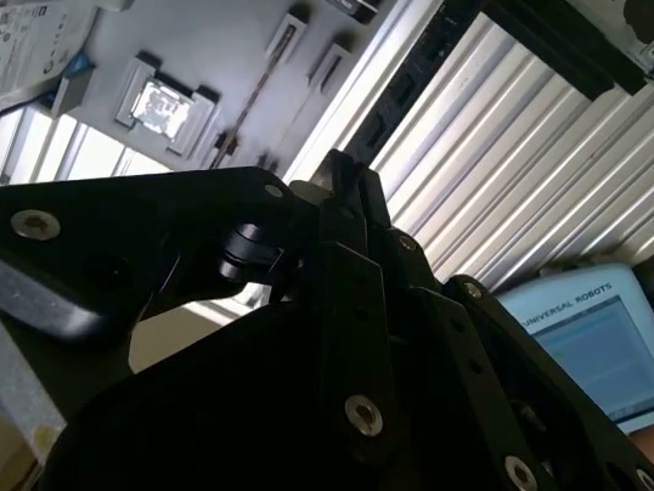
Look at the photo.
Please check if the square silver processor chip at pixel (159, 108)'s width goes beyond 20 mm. Yes.
